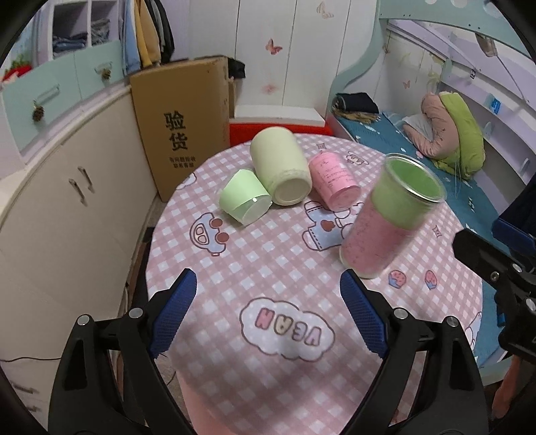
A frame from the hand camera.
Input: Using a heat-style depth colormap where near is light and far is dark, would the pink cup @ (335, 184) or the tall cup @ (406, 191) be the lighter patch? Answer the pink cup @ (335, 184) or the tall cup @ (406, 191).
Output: the tall cup
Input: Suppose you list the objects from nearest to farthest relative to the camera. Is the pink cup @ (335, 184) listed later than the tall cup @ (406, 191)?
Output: yes
